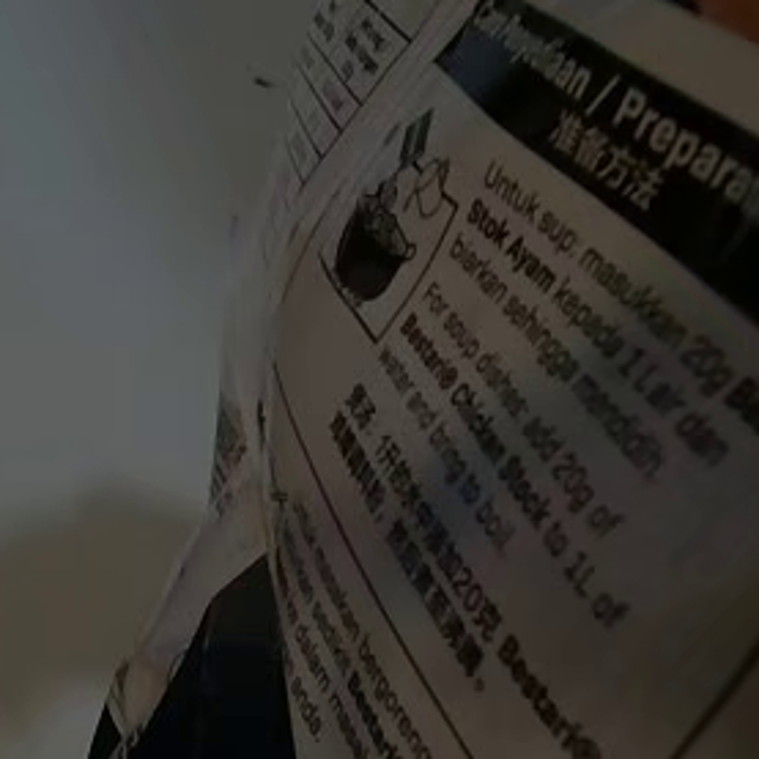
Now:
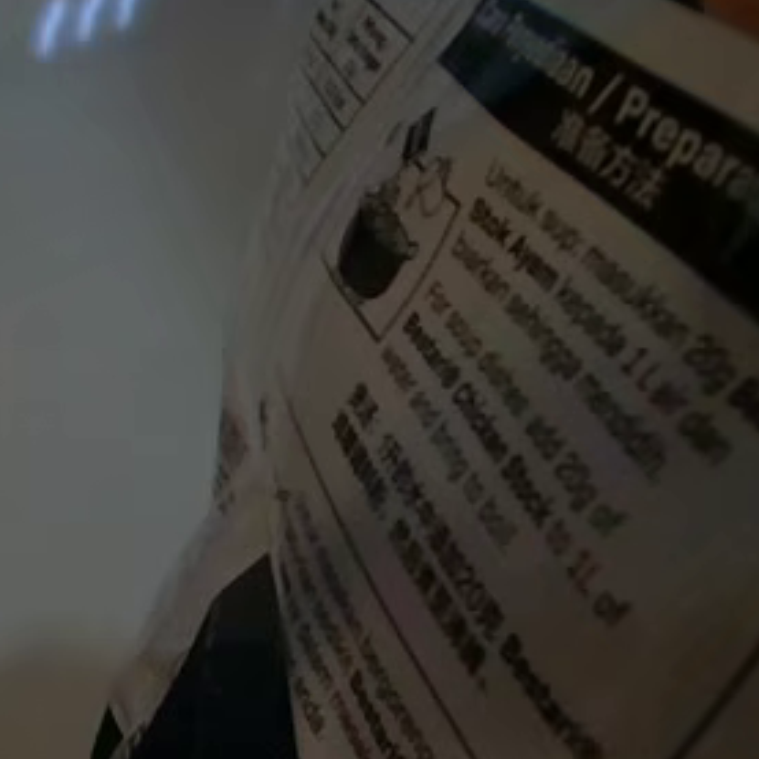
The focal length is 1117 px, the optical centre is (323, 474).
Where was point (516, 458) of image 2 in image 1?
moved
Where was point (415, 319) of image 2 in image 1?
on the gripper
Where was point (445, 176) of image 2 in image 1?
on the gripper
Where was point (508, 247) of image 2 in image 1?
on the gripper
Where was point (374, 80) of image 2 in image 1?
on the gripper
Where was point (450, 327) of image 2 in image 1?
on the gripper
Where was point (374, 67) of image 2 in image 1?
on the gripper
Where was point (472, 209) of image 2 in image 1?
on the gripper
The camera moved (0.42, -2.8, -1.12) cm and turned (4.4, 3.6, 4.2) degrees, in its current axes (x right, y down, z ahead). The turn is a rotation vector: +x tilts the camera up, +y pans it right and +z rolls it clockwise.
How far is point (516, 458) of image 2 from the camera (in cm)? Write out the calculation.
In image 1: it moved, so can't triangulate
Estimated depth ~ 6.5 cm
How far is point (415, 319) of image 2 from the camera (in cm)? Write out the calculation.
In image 1: it moves with the camera, so can't triangulate
Estimated depth ~ 7.4 cm
